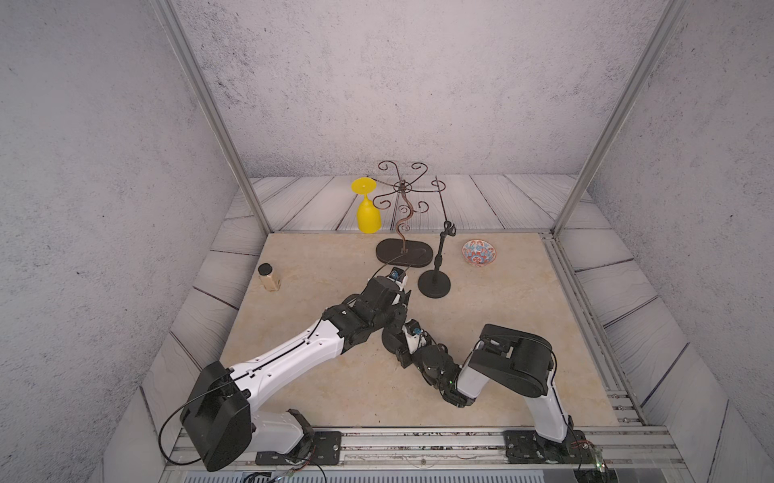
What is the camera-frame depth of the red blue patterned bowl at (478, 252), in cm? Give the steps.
Edges: (468, 262), (489, 241)
Actual size ≈ 10.9 cm
Size in the image = √((489 − 468)² + (262 − 241)²) = 30 px
Focal length ≈ 300 px
Distance from the camera = focal length × actual size ÷ size in the image = 300 × 10.9 ÷ 30 = 109.0 cm
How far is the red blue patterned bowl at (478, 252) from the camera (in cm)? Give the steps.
Edges: (467, 240), (490, 263)
Actual size ≈ 11.8 cm
Size in the image = √((490 − 467)² + (263 − 240)²) = 33 px
Distance from the camera = focal length × actual size ÷ size in the image = 300 × 11.8 ÷ 33 = 107.3 cm
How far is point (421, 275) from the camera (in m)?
1.086
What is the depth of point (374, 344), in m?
0.937
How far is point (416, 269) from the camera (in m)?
1.111
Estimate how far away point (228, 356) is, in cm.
91.7
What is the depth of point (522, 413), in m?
0.799
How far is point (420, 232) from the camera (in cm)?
126.8
